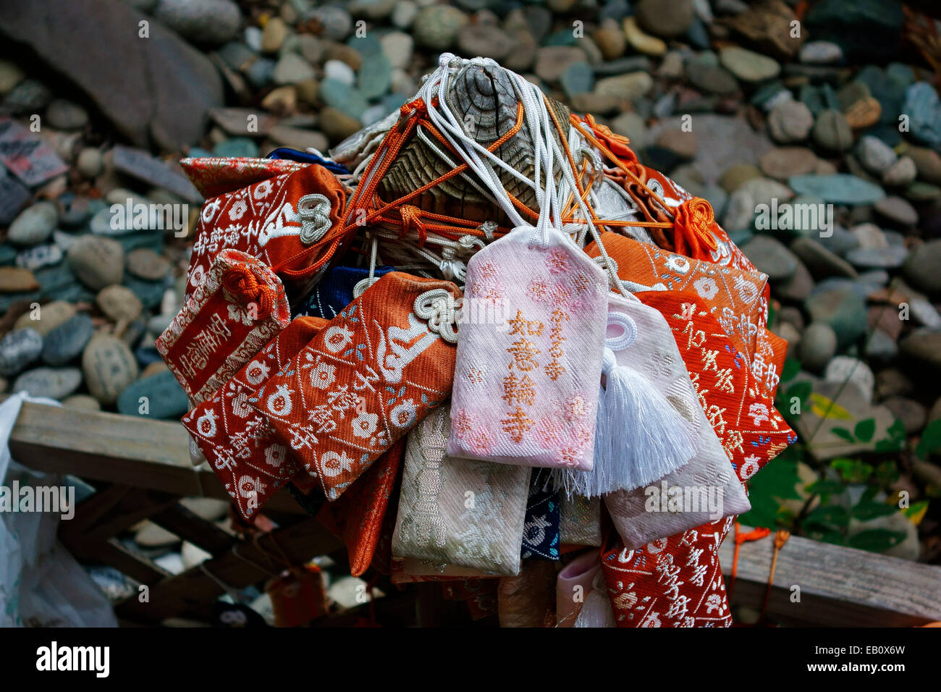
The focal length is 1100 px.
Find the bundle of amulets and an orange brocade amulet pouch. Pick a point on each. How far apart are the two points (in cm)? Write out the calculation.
Bundle of amulets: at (486, 355), depth ≈ 33.0 cm
Orange brocade amulet pouch: at (364, 378), depth ≈ 33.6 cm
Offset in the image plane ≈ 3.8 cm
Depth offset = 33.6 − 33.0 = 0.6 cm
Total distance = √(offset in the image plane² + depth offset²) = √(3.8² + 0.6²) = 3.8 cm
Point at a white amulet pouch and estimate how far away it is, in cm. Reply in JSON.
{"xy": [529, 352], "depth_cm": 33.0}
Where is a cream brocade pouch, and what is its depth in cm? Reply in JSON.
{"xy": [458, 504], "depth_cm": 33.6}
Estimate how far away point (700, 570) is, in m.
0.36
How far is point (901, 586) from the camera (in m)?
0.48
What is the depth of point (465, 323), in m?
0.33
